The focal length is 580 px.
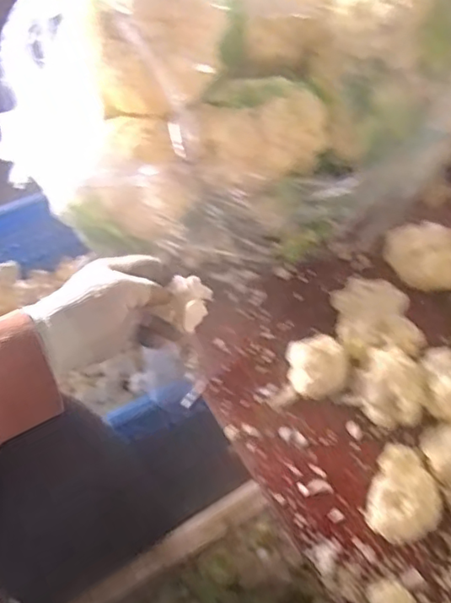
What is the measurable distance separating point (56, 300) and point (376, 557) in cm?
33.6

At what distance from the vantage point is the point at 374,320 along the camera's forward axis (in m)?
0.574

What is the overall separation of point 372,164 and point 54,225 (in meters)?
0.466

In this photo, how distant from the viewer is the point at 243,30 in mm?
614

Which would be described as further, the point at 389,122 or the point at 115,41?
the point at 389,122

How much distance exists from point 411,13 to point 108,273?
14.74 inches

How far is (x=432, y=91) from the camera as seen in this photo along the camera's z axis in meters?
0.569

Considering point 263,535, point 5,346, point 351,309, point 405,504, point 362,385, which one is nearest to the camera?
point 5,346

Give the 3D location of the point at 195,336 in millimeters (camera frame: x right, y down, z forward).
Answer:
(-31, 35, 602)

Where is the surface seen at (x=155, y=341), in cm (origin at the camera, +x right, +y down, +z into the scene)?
(-6.2, 3.5, 51.1)

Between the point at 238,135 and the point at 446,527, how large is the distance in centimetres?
41.4

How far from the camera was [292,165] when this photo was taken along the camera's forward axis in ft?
2.121

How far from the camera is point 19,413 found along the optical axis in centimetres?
40.5

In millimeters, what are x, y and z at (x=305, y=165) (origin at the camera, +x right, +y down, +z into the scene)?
(91, -155, 650)

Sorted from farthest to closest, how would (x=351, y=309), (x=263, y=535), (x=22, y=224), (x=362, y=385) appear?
1. (x=22, y=224)
2. (x=263, y=535)
3. (x=351, y=309)
4. (x=362, y=385)

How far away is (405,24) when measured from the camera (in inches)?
21.48

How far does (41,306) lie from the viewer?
0.430m

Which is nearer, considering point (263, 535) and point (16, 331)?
point (16, 331)

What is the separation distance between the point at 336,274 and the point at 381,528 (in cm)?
26.1

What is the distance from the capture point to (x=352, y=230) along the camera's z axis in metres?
0.656

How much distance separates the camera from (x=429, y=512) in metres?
0.477

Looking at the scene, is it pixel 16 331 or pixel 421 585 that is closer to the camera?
pixel 16 331

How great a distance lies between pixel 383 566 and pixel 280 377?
0.599 ft
